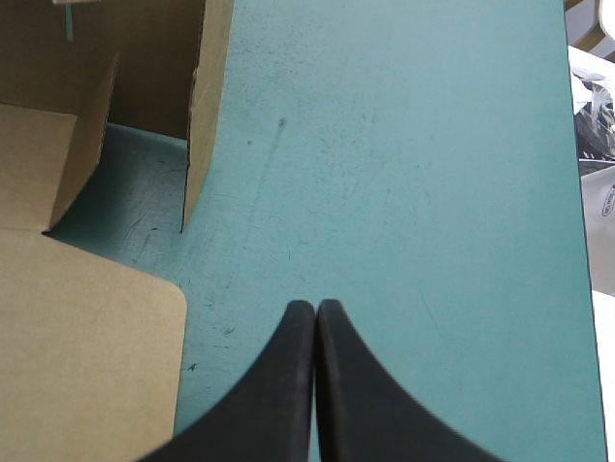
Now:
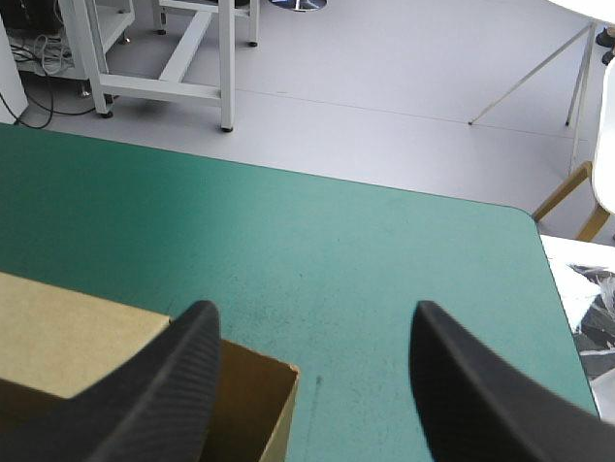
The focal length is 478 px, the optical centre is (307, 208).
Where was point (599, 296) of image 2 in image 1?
[590, 103]
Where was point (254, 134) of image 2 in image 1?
out of view
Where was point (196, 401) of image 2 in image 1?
on the gripper
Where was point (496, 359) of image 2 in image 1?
on the gripper
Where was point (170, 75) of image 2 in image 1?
out of view
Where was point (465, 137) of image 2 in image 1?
out of view
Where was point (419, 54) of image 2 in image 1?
out of view
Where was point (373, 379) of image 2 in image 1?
[347, 133]
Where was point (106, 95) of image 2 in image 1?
out of view
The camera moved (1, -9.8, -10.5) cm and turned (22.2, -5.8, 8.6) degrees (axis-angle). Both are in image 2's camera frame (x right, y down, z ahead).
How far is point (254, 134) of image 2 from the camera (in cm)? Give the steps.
Match in image 1: out of view, so can't triangulate
Depth by eye ~ 226.6 cm
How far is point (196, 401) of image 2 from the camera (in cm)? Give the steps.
Match in image 1: it moves with the camera, so can't triangulate
Depth by eye ~ 10.1 cm
